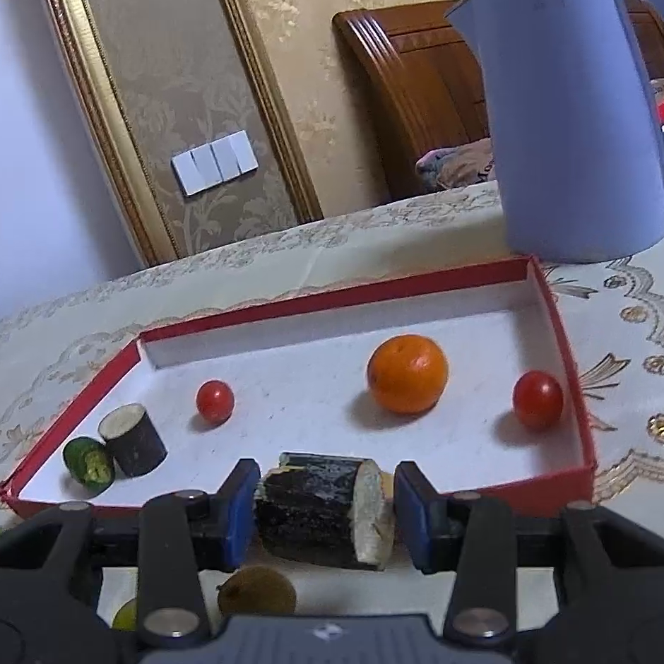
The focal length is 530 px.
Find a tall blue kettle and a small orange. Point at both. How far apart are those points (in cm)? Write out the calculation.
Tall blue kettle: pixel (582, 148), depth ~ 34.1 cm
Small orange: pixel (405, 375), depth ~ 26.7 cm
Gap in the image plane ~ 22.1 cm
Depth gap = 34.1 - 26.7 = 7.4 cm
Total distance = sqrt(gap in the image plane**2 + depth gap**2) = sqrt(22.1**2 + 7.4**2) = 23.3 cm
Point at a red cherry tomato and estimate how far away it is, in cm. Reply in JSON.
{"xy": [539, 397], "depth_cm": 22.8}
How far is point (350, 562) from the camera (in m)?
0.12
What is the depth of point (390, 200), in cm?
135.0
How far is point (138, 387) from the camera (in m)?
0.41
